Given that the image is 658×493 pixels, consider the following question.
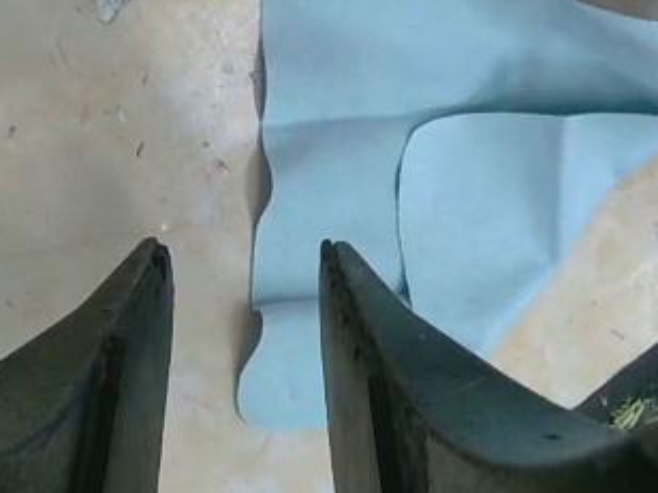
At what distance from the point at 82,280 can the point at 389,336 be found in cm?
10.4

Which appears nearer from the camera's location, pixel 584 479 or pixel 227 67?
pixel 584 479

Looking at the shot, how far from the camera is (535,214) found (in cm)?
22.9

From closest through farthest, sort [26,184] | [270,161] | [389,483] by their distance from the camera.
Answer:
1. [389,483]
2. [26,184]
3. [270,161]

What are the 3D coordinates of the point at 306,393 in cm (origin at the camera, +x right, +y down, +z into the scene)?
(-0.6, 3.7, 21.6)

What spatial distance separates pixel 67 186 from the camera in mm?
179

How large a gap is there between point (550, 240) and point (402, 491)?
0.173m

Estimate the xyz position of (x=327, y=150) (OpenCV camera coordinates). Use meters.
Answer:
(-0.001, -0.024, 0.205)

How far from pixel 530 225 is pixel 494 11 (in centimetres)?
5.7

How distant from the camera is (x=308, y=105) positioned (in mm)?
201

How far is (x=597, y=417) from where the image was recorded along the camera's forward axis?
0.281 m

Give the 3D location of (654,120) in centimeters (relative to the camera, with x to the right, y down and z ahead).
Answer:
(8.8, -3.5, 23.3)

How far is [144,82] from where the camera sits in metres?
0.182

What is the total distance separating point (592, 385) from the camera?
26.1 cm

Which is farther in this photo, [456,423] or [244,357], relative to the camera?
[244,357]

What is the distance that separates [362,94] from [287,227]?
0.038 meters

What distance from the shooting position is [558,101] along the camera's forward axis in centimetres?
22.7

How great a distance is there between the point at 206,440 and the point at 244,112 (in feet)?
0.265

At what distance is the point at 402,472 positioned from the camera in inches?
2.79

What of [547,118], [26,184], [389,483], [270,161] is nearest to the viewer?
[389,483]

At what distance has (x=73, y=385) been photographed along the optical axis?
3.33 inches

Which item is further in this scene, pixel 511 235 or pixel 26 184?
pixel 511 235

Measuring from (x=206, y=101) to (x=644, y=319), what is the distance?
0.505 ft
